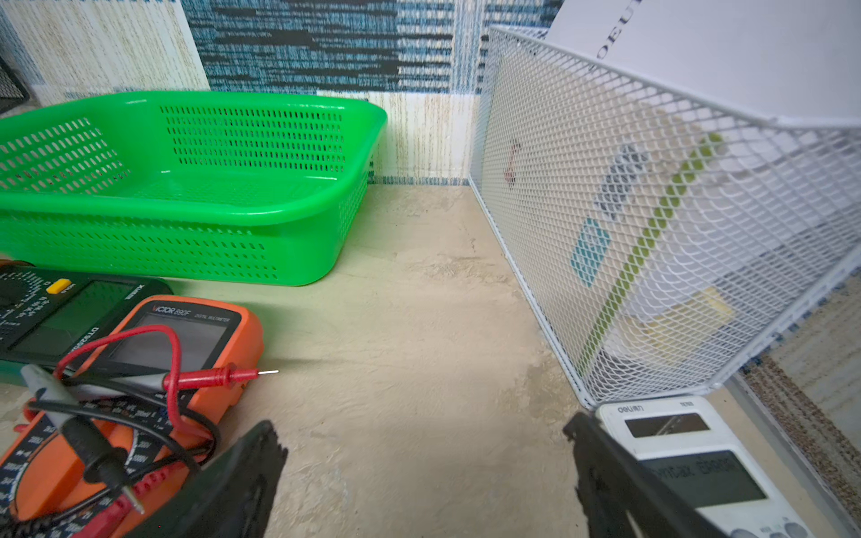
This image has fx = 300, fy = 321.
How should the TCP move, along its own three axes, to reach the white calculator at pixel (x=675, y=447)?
14.5cm to the right, then 7.8cm down, then 5.2cm forward.

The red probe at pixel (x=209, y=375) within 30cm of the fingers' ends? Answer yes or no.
Yes.

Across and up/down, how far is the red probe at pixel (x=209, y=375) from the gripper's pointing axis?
11.8cm to the left, then 3.4cm down.

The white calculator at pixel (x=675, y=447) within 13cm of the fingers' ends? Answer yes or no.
No.

